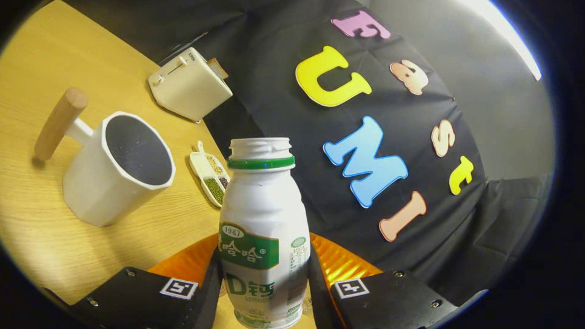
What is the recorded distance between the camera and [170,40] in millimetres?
577

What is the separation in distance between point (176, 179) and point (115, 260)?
0.220m

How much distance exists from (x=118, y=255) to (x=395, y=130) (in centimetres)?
91.4

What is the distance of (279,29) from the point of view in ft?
2.374

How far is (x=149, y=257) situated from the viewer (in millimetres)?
149

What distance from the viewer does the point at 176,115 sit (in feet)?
1.512

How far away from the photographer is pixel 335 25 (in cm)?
73.4

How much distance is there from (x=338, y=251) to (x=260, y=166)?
0.079 metres

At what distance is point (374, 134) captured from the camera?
0.749m

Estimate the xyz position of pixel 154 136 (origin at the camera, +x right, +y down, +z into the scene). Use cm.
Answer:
(-11.7, -2.7, 13.8)

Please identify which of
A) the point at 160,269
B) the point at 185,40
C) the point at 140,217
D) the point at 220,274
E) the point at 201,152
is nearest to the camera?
the point at 160,269

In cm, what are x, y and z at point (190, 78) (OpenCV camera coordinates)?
(-22.8, -22.8, 37.3)

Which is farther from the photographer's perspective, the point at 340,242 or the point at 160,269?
the point at 340,242

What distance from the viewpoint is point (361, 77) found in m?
0.744

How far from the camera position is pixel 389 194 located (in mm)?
757

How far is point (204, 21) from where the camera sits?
0.596 m

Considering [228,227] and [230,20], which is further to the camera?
[230,20]

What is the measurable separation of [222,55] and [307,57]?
0.377 meters

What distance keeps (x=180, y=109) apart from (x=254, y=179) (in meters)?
0.469

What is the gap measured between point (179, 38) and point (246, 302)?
101.0 centimetres

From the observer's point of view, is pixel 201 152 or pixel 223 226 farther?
pixel 201 152

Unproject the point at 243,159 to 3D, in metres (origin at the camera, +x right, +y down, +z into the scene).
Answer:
(-0.025, -0.003, 0.098)

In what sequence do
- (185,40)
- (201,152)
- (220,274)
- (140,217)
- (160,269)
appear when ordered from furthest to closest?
(185,40), (201,152), (140,217), (220,274), (160,269)
